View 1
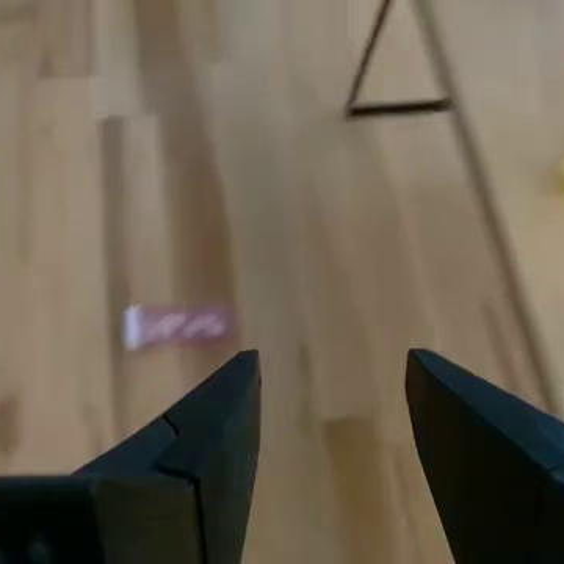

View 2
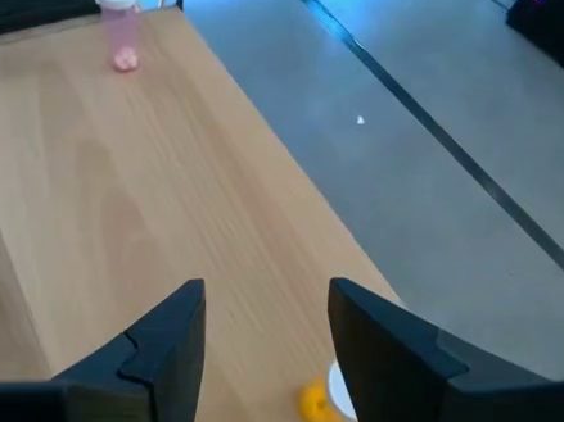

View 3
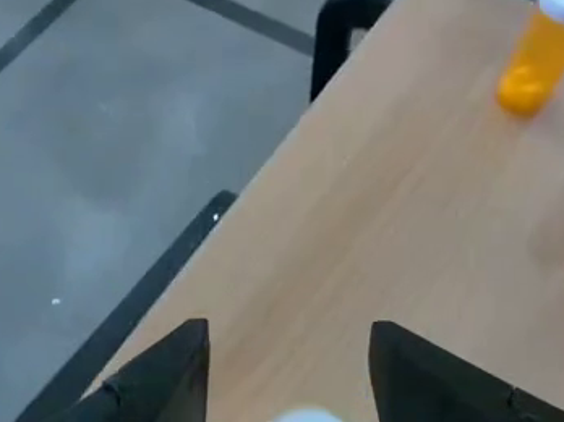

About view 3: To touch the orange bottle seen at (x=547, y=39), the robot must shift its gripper 11 cm to the right, 7 cm up and 13 cm forward.
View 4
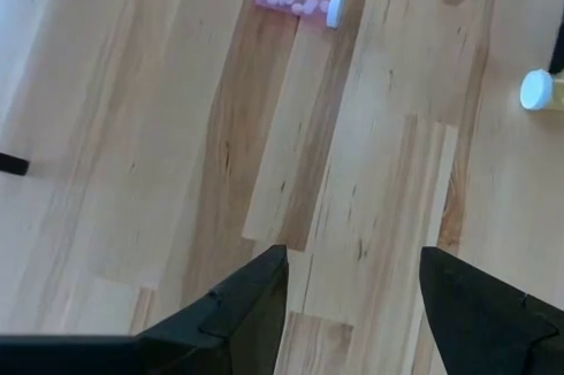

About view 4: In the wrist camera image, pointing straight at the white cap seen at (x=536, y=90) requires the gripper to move up.
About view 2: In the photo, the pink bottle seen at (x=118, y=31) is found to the left of the gripper.
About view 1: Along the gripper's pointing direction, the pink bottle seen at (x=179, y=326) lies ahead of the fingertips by 21 cm.
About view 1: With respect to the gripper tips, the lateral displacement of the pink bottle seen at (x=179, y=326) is 9 cm to the left.
